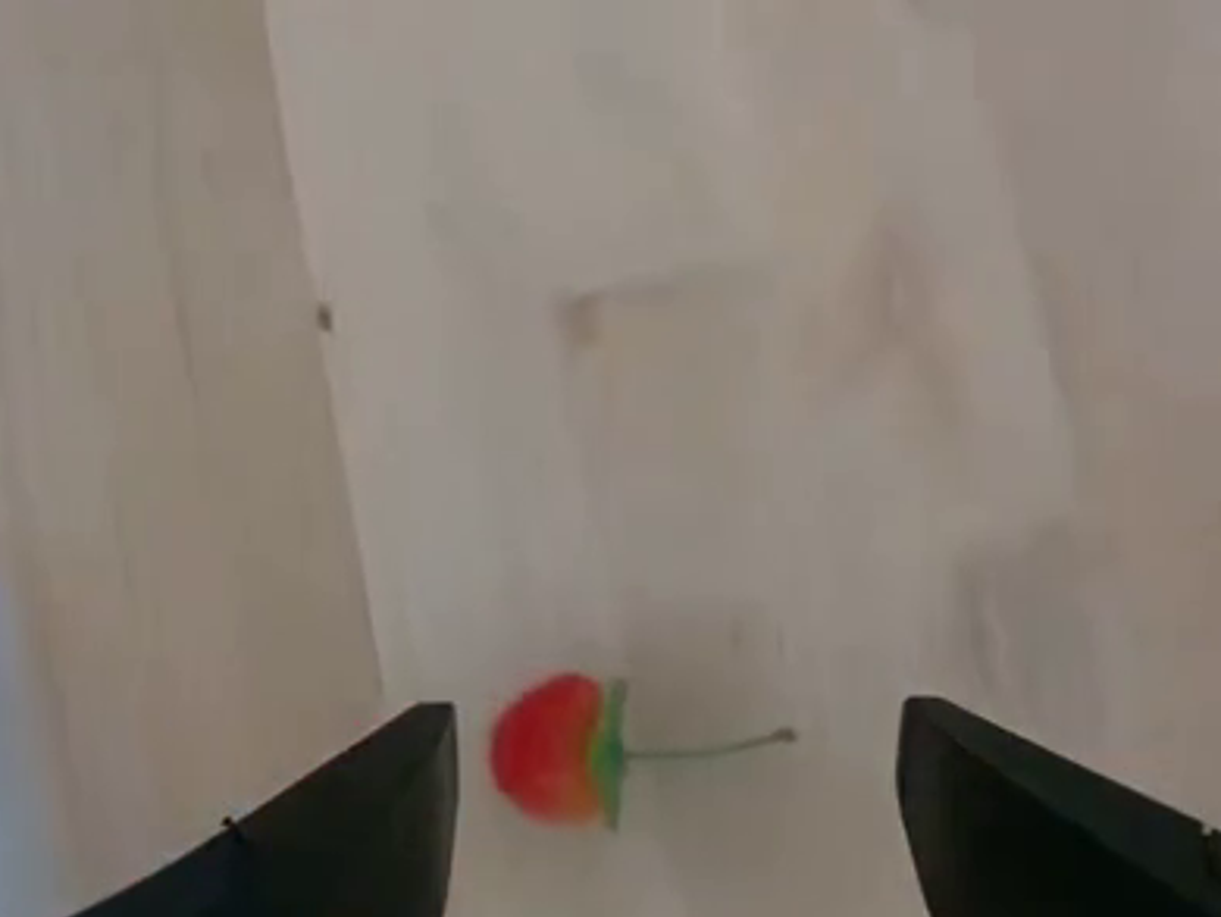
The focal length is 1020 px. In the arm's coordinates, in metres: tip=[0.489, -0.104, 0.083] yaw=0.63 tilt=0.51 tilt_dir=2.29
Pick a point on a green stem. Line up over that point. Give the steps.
Green stem: at (784, 733)
Spot straight below the gripper: (655, 732)
Error right in the image ≈ 0.024 m
Error up in the image ≈ 0.000 m
Image right, in the arm's axes = (cos(yaw), sin(yaw)) = (cos(0.63), sin(0.63)) = (0.808, 0.589)
Image up, in the arm's axes = (-sin(yaw), cos(yaw)) = (-0.589, 0.808)
Move = error right * image right + error up * image up = 0.024 * (0.808, 0.589) + 0.000 * (-0.589, 0.808) = (0.019, 0.014) m
New position = tip + move = (0.489, -0.104) + (0.019, 0.014) = (0.508, -0.090) m
Length of the move = sqrt(0.019^2 + 0.014^2) = 0.024 m
Lined up before the move (within 0.02 m)? 0.024 >= 0.02, so no
